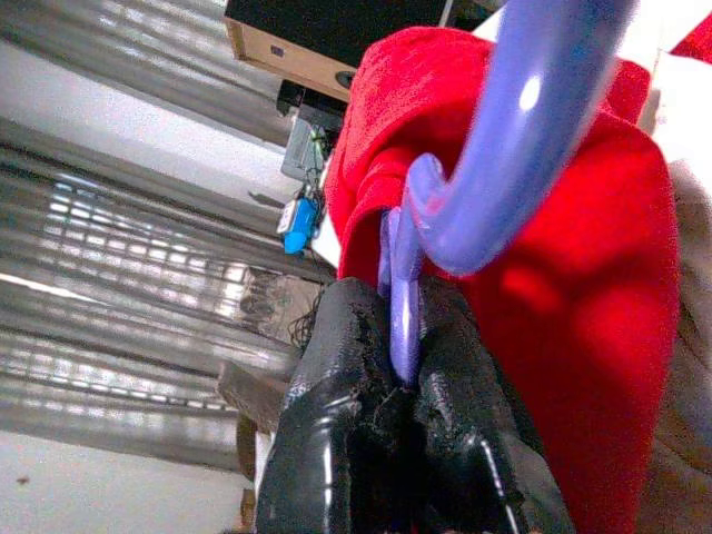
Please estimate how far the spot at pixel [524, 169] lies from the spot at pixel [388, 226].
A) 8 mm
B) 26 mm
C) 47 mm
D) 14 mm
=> C
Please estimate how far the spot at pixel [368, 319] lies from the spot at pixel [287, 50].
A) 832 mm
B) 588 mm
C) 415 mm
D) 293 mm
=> A
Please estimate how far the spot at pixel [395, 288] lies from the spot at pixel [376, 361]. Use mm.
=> 11 mm.
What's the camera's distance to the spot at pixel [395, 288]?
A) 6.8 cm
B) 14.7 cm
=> A
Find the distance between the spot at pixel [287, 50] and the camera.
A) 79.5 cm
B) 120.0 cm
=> A
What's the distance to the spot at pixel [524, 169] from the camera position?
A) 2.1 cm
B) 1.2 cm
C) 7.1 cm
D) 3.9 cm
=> D
